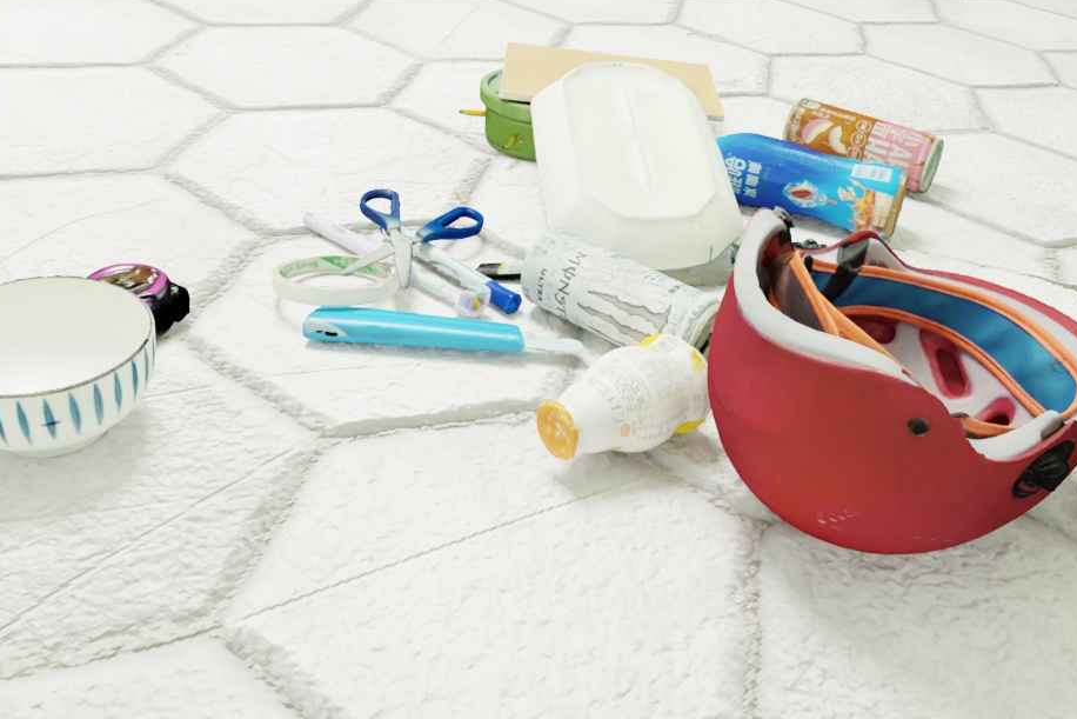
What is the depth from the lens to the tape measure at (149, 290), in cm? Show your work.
Edge pixels: (115, 264), (181, 321)
True size across the line of sight ≈ 5.6 cm
Apparent size = sqrt((181 - 115)^2 + (321 - 264)^2) = 87 px
Focal length ≈ 1080 px
Depth = focal length * true size / apparent size = 1080 * 5.6 / 87 = 69.5 cm
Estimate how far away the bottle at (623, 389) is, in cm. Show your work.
Edge pixels: (541, 440), (706, 363)
True size across the line of sight ≈ 10.9 cm
Apparent size = sqrt((706 - 541)^2 + (440 - 363)^2) = 182 px
Depth = focal length * true size / apparent size = 1080 * 10.9 / 182 = 64.7 cm
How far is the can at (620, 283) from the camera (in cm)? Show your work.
Edge pixels: (523, 261), (709, 338)
True size across the line of sight ≈ 13.9 cm
Apparent size = sqrt((709 - 523)^2 + (338 - 261)^2) = 201 px
Depth = focal length * true size / apparent size = 1080 * 13.9 / 201 = 74.7 cm
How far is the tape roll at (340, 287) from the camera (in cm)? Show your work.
Edge pixels: (272, 280), (398, 280)
True size across the line of sight ≈ 8.8 cm
Apparent size = 398 - 272 = 126 px
Depth = focal length * true size / apparent size = 1080 * 8.8 / 126 = 75.4 cm
